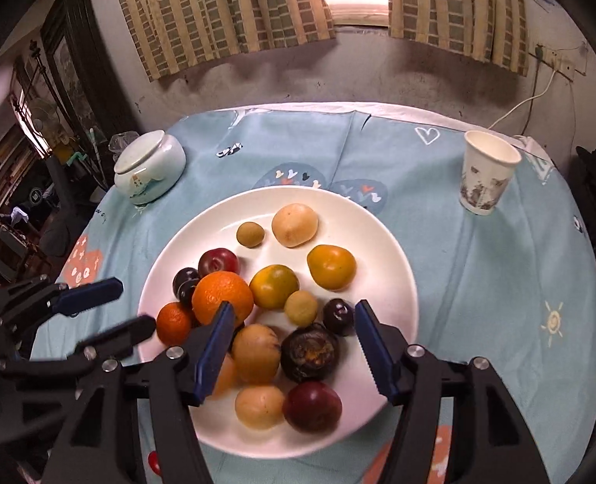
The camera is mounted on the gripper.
Q: The dark shrivelled fruit at pixel [310, 358] is it farther from camera than the pale green lidded ceramic jar at pixel [150, 168]? Return a boolean.
A: false
Q: please estimate depth for the paper cup at pixel [487, 172]
A: 0.180 m
Q: What's the distance to the white plate at pixel [392, 271] from the camera position?
A: 0.185 m
Q: How far into the scene is the spot at pixel [342, 326], counting from the camera?
A: 0.167 m
Q: please estimate depth for the spot at pixel [332, 74]
A: 0.724 m
Q: From where the camera is, is the spot at pixel [164, 166] the more distant one compared to the spot at pixel [486, 314]? Return a boolean.
A: true
Q: Which would the camera see as farther away: the spot at pixel [433, 170] or the spot at pixel [477, 204]?
A: the spot at pixel [433, 170]
